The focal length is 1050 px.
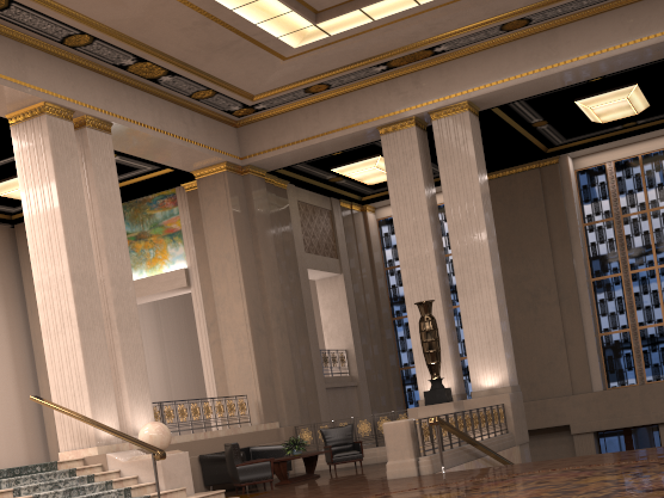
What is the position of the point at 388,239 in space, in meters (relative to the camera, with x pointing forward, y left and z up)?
(28.62, -1.48, 0.22)

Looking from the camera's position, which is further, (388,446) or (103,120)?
(103,120)

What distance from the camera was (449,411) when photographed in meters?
18.3

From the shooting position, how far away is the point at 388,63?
66.8ft

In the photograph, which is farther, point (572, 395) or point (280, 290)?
point (572, 395)

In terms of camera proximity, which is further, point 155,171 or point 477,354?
point 155,171

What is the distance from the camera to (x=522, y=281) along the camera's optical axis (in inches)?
1043

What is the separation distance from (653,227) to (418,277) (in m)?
8.21

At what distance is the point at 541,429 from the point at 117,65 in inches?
559

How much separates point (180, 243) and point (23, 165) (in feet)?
21.7

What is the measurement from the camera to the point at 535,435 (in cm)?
2629

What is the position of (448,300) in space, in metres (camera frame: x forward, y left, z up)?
(20.68, -2.22, -1.00)

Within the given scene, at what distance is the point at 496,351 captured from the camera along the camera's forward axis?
19759mm

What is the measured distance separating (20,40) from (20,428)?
380 inches

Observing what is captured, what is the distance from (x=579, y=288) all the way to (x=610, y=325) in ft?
4.03

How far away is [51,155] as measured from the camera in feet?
52.8

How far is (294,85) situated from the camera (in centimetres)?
2068

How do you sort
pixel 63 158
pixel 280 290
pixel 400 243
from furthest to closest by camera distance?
pixel 280 290 → pixel 400 243 → pixel 63 158

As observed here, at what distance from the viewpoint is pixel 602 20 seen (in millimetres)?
19475

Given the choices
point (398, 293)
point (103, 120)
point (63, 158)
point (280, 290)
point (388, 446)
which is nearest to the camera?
point (388, 446)

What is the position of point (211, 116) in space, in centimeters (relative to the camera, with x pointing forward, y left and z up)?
(2114, 235, 254)

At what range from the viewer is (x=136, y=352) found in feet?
55.8

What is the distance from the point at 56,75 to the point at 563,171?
45.6 feet
